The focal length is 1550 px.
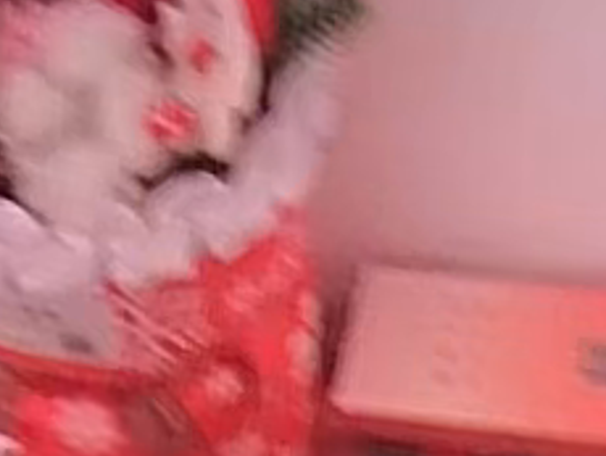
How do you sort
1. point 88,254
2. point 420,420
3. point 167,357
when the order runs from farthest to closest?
point 420,420 → point 167,357 → point 88,254

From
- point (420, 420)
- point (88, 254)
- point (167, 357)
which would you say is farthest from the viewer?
point (420, 420)

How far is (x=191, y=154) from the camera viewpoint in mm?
475

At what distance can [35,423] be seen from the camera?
1.856 ft

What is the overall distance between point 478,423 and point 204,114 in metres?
0.215

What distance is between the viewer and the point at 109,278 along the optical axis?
47.4cm

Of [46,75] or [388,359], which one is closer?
[46,75]

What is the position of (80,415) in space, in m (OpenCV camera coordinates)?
(-0.080, 0.067, 0.562)

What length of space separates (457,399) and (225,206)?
0.193 metres

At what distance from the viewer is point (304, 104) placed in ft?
1.637

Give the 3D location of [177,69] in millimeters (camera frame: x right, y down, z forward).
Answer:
(-39, -50, 490)

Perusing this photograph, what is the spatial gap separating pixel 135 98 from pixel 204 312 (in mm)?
81

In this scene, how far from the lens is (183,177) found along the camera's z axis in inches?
18.59

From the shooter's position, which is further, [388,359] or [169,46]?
[388,359]

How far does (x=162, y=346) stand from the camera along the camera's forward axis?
524 millimetres

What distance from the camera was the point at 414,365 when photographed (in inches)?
25.06

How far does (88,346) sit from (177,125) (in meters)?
0.089

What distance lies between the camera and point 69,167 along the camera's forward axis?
0.474 metres

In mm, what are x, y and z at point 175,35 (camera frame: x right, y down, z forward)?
(-40, -60, 491)

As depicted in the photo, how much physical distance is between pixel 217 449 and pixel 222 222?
129mm

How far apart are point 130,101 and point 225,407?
13.8 cm

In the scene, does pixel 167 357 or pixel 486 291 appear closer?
pixel 167 357

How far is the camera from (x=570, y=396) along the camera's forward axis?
62.7 centimetres
